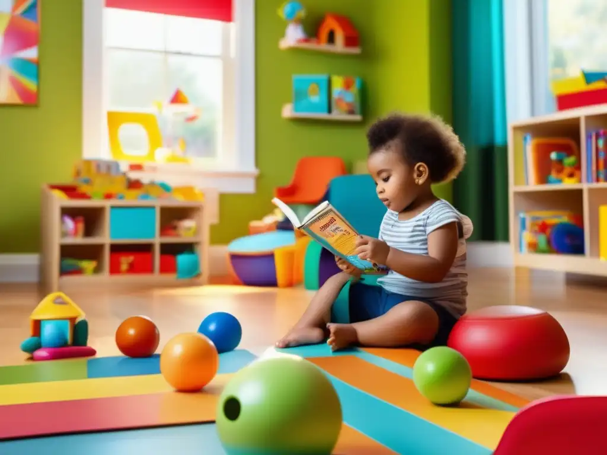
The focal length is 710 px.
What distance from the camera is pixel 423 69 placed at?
4305mm

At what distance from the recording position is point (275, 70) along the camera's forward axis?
14.7ft

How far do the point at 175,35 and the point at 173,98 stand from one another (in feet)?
1.52

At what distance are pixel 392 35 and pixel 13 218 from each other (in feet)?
8.46

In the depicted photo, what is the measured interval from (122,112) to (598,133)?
8.29 feet

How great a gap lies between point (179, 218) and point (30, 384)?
2648 millimetres

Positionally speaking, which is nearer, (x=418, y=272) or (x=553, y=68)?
(x=418, y=272)

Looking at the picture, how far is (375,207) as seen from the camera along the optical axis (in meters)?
2.63

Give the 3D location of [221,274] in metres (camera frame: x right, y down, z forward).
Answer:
(-0.50, 0.28, 4.30)

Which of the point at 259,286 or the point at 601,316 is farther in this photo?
the point at 259,286

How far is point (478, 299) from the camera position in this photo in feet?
8.97

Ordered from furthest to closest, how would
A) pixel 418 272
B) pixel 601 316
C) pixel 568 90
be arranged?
pixel 568 90
pixel 601 316
pixel 418 272

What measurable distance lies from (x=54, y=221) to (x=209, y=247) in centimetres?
109

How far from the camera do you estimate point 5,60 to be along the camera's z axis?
3.85m

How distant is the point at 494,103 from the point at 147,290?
233 centimetres

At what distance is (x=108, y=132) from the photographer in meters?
4.02

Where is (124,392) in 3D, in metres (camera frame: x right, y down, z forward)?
(-0.33, 0.31, 1.31)

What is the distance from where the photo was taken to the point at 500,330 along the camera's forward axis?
1484 millimetres

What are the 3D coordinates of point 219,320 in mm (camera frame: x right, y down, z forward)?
(-206, 228, 1733)

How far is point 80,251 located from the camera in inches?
149

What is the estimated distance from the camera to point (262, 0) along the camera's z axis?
14.6 ft

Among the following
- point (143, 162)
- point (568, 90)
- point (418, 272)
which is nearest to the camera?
point (418, 272)
